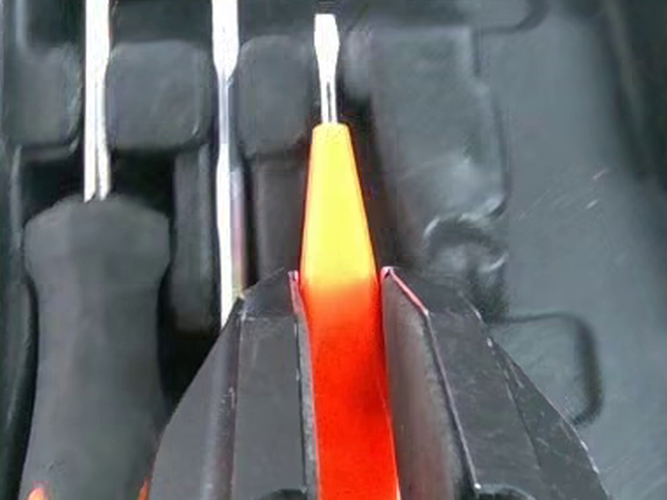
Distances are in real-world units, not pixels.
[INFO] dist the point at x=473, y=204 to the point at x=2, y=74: 9 centimetres
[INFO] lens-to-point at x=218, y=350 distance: 8 centimetres
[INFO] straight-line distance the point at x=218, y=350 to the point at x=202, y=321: 4 centimetres
